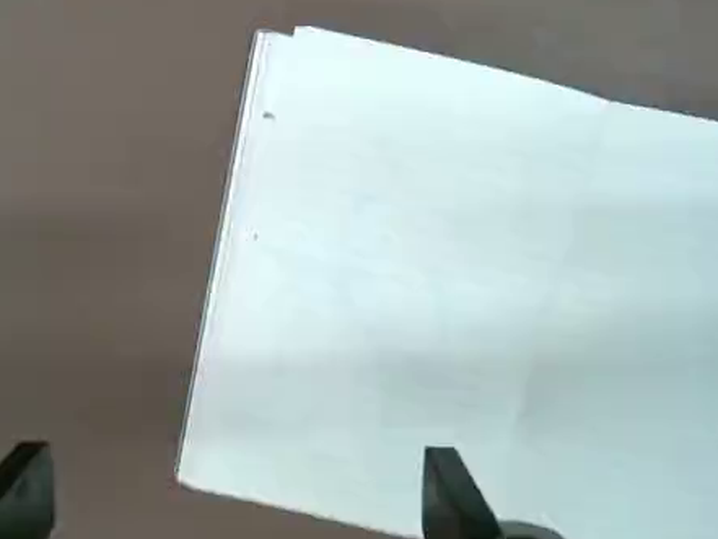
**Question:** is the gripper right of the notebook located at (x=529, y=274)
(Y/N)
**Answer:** N

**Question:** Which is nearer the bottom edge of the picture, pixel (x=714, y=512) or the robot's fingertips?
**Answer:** pixel (x=714, y=512)

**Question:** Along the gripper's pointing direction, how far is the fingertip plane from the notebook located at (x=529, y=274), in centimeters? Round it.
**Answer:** 13 centimeters

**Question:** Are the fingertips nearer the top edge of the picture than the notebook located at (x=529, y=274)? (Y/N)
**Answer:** N

